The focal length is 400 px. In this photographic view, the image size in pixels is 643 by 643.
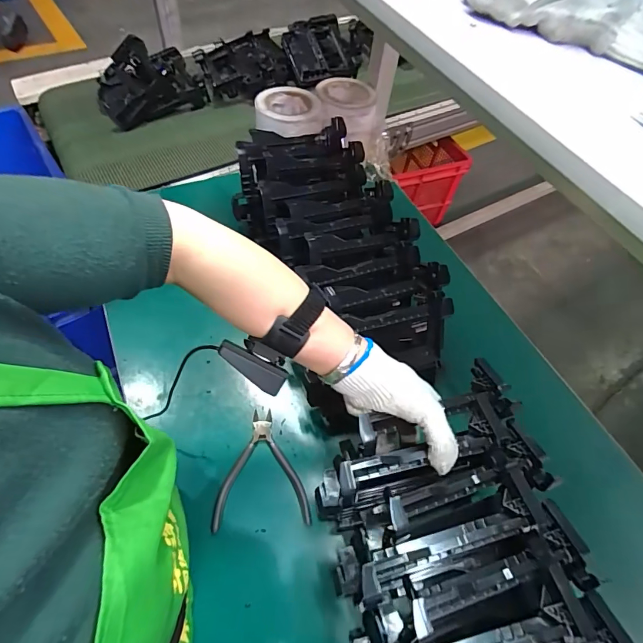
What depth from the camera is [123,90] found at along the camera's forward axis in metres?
0.89

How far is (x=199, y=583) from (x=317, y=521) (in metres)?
0.14

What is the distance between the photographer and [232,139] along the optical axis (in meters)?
0.91

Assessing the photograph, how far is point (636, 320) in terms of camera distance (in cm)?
169.7

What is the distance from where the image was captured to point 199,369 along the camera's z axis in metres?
0.58

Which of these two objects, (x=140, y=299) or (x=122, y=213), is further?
(x=140, y=299)

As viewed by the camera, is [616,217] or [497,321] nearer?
[616,217]

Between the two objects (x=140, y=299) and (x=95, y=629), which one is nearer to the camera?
(x=95, y=629)

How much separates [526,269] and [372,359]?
70.75 inches

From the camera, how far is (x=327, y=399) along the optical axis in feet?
1.64

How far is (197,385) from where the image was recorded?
56.8 cm

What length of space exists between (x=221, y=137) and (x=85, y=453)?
0.82m

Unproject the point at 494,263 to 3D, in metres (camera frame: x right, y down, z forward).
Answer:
(0.834, -0.278, 1.952)

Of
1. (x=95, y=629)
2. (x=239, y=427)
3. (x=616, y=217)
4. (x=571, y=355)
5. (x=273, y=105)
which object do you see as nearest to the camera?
(x=95, y=629)

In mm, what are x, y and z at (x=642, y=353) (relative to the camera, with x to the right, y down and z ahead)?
(1297, 128, 1638)

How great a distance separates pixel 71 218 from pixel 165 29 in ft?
3.41

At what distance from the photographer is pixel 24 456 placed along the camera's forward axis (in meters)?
0.21

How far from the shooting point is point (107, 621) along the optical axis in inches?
8.35

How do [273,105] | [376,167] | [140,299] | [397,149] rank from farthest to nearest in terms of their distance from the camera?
[397,149] → [376,167] → [273,105] → [140,299]

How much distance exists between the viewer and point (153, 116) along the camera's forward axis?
911 mm

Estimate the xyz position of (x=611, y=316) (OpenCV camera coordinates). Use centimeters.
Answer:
(124.8, -2.1, 174.4)

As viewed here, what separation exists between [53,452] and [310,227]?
41.3cm

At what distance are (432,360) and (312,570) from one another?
0.29 metres
